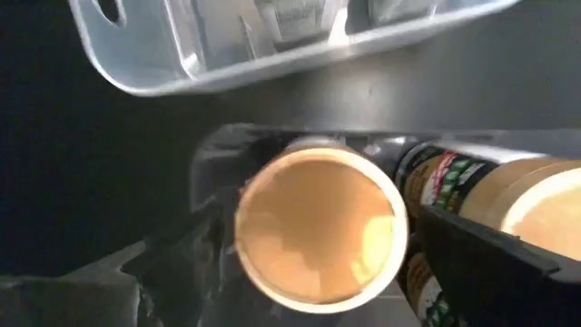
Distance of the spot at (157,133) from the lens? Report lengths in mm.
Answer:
211 mm.
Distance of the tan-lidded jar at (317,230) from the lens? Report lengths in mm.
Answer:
95 mm.
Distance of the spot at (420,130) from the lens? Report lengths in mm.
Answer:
202 mm.
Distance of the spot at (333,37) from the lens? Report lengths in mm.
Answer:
196 mm.
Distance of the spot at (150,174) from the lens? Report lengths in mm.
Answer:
216 mm.
